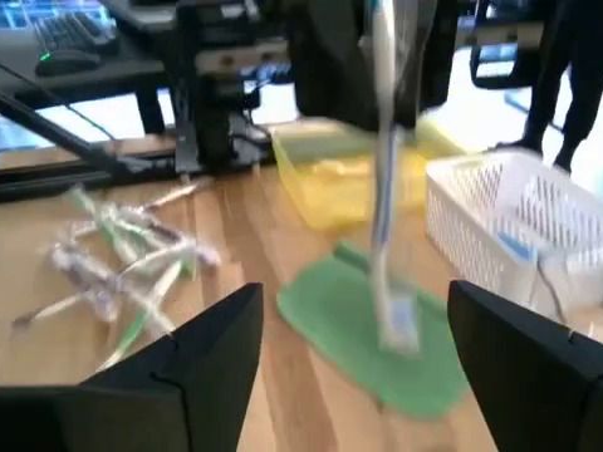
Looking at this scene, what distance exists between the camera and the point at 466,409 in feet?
1.018

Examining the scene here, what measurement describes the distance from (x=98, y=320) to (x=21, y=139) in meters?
2.952

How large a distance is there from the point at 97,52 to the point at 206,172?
1.812 feet

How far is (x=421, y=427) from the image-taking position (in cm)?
30.1

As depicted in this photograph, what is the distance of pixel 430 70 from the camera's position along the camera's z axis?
0.192 meters

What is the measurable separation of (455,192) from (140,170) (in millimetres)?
441

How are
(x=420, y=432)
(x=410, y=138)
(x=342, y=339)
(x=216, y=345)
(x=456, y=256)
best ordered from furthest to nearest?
(x=410, y=138) → (x=456, y=256) → (x=342, y=339) → (x=420, y=432) → (x=216, y=345)

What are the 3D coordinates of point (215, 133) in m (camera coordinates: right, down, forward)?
(-0.126, -0.136, 0.608)

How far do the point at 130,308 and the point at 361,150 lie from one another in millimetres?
418

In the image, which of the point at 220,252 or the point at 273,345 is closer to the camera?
the point at 273,345

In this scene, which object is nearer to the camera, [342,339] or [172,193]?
[342,339]

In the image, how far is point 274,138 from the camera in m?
0.579

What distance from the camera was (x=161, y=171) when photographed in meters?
0.611

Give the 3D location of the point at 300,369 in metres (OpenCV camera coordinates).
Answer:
(0.000, 0.123, 0.348)

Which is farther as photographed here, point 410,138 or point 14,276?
point 410,138

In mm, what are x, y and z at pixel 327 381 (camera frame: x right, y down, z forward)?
(22, 129, 338)

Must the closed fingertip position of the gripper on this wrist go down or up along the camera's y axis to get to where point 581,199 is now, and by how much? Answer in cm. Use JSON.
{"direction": "up", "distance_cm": 4.7}

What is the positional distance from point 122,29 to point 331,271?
98.4 cm

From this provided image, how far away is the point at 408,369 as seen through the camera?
0.338 m

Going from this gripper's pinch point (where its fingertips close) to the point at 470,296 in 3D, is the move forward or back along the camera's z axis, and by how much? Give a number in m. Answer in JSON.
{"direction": "back", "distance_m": 0.018}

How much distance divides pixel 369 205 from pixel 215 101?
26.6 cm

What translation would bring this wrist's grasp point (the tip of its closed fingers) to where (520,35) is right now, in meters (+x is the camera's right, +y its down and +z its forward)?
(0.097, -0.117, 0.095)

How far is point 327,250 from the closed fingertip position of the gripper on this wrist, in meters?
0.369

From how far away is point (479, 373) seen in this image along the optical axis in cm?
8.7

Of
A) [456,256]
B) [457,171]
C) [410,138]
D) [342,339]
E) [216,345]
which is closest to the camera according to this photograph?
[216,345]

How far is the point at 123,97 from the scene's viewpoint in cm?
89.8

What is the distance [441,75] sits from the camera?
0.194 m
